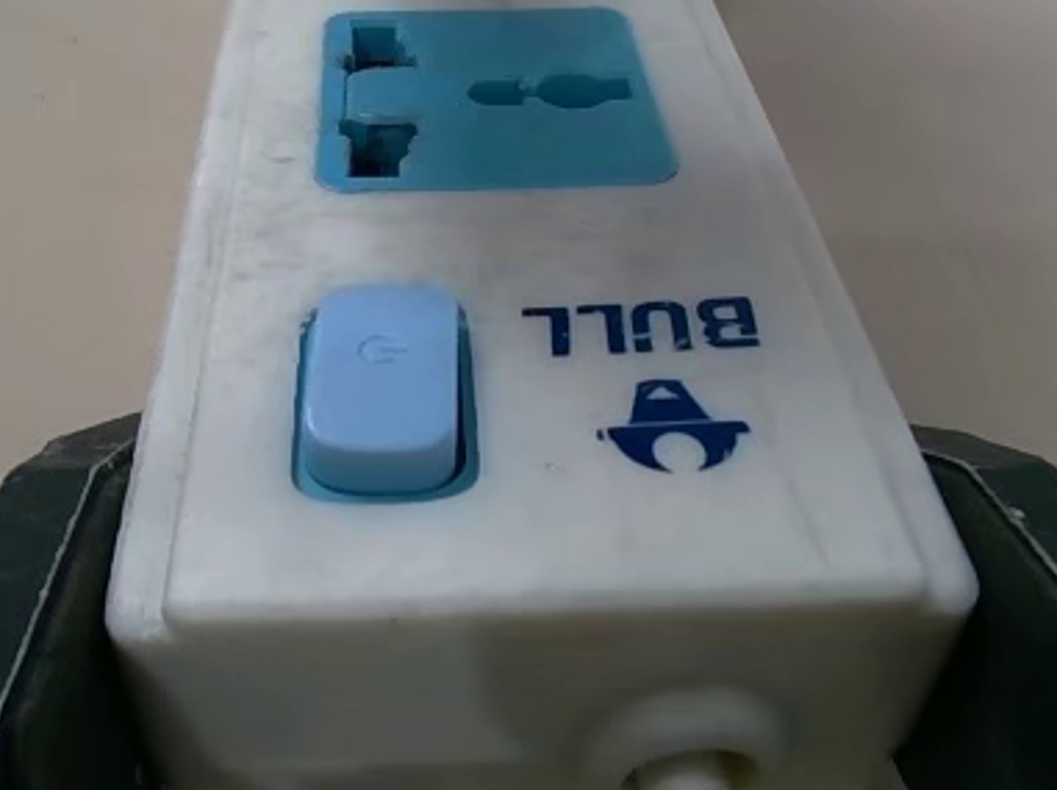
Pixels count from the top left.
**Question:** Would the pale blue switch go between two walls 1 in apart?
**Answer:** yes

